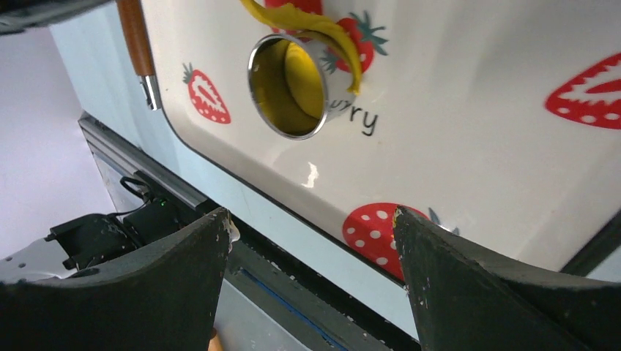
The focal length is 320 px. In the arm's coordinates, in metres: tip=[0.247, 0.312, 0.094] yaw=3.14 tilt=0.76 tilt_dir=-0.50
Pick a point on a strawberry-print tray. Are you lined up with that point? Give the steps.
Strawberry-print tray: at (473, 138)
Spot straight below the gripper: (388, 156)
Error right in the picture: about 0.045 m
Error up in the picture: about 0.026 m
Picture right, in the arm's axes = (cos(yaw), sin(yaw)) = (cos(3.14), sin(3.14)) = (-1.000, 0.002)
Picture up, in the arm's axes = (-sin(yaw), cos(yaw)) = (-0.002, -1.000)
Move = error right * picture right + error up * picture up = 0.045 * (-1.000, 0.002) + 0.026 * (-0.002, -1.000) = (-0.045, -0.026) m
Target = tip + move = (0.247, 0.312) + (-0.045, -0.026) = (0.202, 0.286) m
Distance to move = sqrt((-0.045)^2 + (-0.026)^2) = 0.052 m
Lined up (within 0.02 m)? 0.052 >= 0.02, so no
